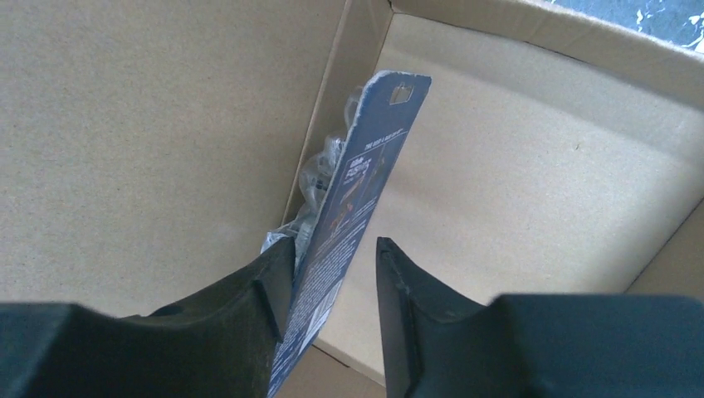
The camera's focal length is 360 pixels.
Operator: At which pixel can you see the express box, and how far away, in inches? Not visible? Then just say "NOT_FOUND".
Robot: 514,165, 7.9 in
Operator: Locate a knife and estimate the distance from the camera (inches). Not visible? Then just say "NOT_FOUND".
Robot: NOT_FOUND
